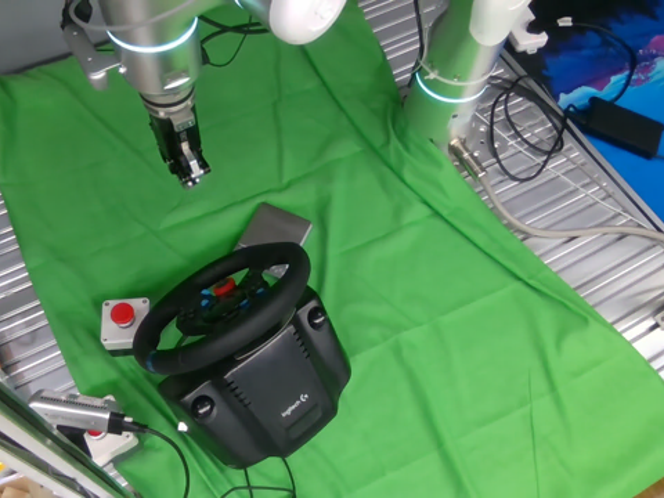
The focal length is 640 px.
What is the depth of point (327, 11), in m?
0.638
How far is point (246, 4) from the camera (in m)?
0.651
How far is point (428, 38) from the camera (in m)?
1.027
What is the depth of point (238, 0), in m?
0.659
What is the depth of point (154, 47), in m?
0.675
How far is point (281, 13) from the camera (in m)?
0.615
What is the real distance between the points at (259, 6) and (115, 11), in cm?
14.5
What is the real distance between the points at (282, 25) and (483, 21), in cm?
41.3
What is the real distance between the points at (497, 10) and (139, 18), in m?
0.518
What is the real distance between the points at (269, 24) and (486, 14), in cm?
40.2
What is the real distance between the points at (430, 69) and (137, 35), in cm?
55.2
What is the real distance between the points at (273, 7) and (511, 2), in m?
0.440
